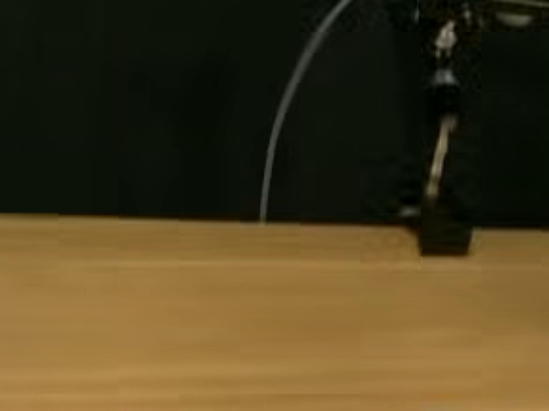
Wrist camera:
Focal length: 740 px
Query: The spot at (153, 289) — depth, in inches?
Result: about 23 inches
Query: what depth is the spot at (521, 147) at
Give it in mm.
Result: about 812 millimeters
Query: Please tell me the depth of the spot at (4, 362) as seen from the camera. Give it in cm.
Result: about 50 centimeters
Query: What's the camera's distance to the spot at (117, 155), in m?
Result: about 0.74 meters
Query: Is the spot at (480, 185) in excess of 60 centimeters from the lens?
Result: yes
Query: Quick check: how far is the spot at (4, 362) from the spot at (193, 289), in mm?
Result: about 154 millimeters
